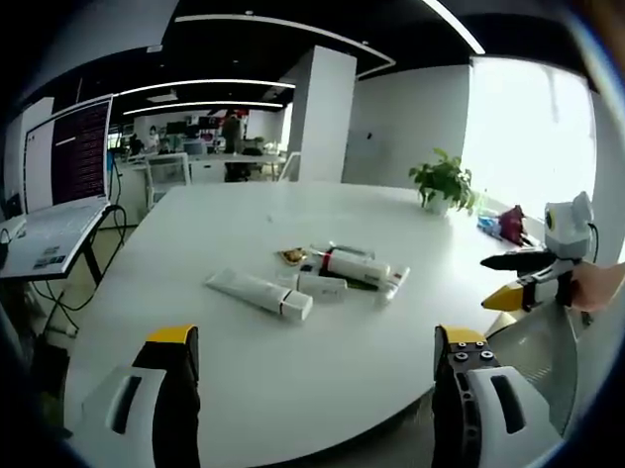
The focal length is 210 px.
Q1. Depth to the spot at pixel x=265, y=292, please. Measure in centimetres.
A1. 31.4 cm

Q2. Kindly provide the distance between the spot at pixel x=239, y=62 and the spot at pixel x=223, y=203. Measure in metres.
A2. 4.407 m

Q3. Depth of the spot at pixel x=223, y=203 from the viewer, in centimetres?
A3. 76.7 cm

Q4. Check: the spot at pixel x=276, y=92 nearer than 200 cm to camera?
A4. no

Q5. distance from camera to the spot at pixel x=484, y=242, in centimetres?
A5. 69.2 cm

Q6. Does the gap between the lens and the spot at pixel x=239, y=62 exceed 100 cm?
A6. yes

